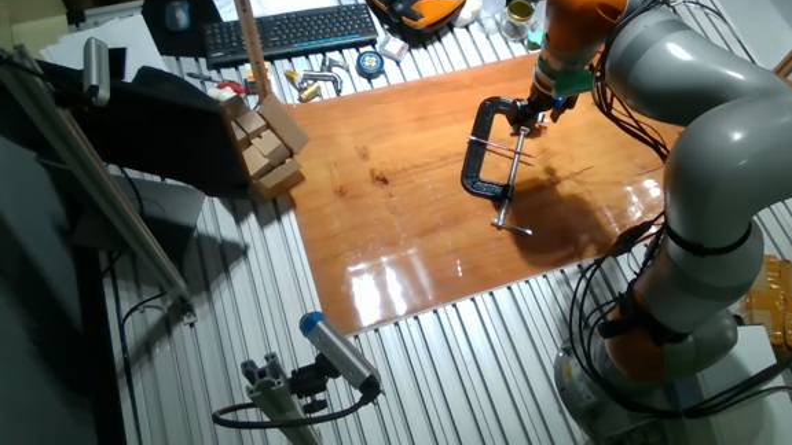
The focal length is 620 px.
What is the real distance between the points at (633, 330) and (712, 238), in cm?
23.3
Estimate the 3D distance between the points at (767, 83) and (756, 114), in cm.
8.4
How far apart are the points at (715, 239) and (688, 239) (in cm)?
3.7
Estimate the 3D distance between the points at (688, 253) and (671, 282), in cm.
7.1
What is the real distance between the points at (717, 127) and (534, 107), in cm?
56.1
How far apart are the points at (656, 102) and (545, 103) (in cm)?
38.6
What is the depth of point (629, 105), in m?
0.881
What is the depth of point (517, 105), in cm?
122.6
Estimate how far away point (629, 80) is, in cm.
85.2
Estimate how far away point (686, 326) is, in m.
0.883
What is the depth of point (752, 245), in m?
0.792
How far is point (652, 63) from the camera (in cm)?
82.4
